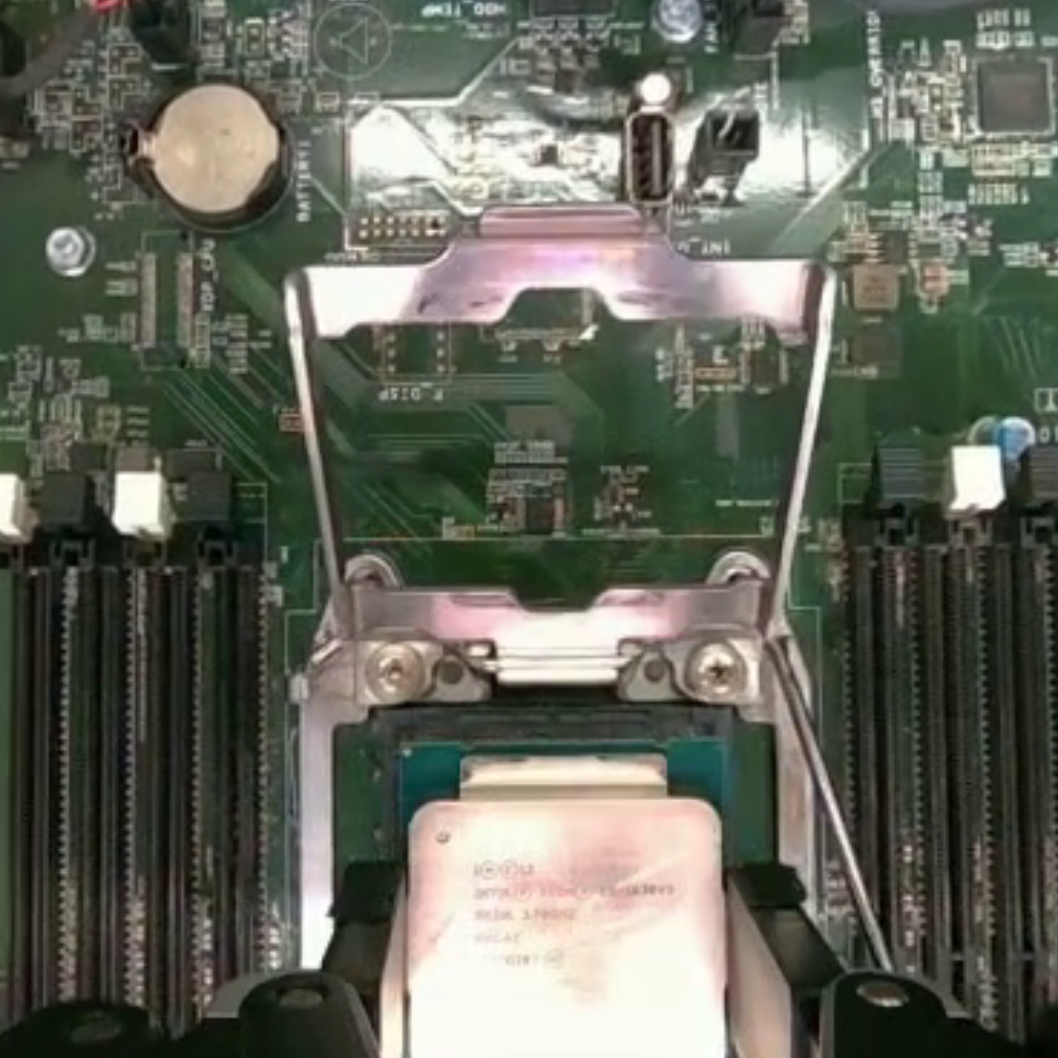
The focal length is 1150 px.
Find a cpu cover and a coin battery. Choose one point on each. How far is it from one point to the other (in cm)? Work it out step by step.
Cpu cover: at (562, 286), depth ≈ 17.4 cm
Coin battery: at (214, 150), depth ≈ 17.2 cm
Difference in the image plane ≈ 5.6 cm
Depth difference = 17.4 − 17.2 = 0.2 cm
Total distance = √(difference in the image plane² + depth difference²) = √(5.6² + 0.2²) = 5.6 cm
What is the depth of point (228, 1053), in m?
0.106
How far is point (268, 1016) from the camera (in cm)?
10.5
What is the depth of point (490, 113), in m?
0.177
